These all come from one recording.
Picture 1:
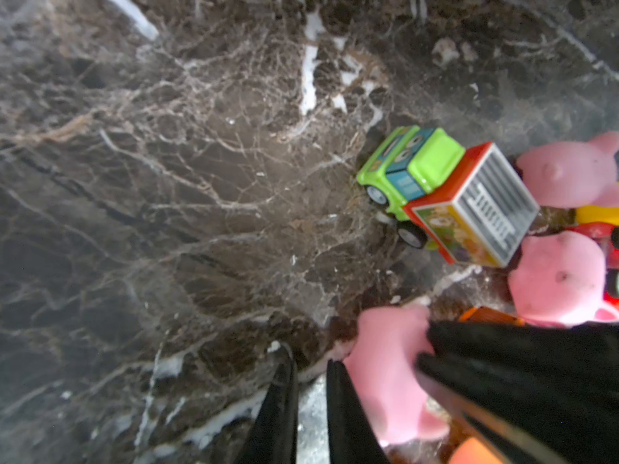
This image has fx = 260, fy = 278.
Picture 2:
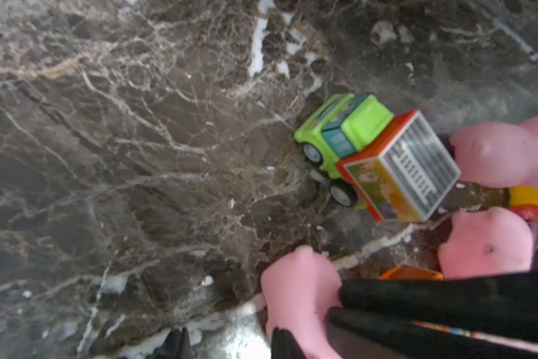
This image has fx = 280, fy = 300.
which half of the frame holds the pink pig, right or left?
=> right
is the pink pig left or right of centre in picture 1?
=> right
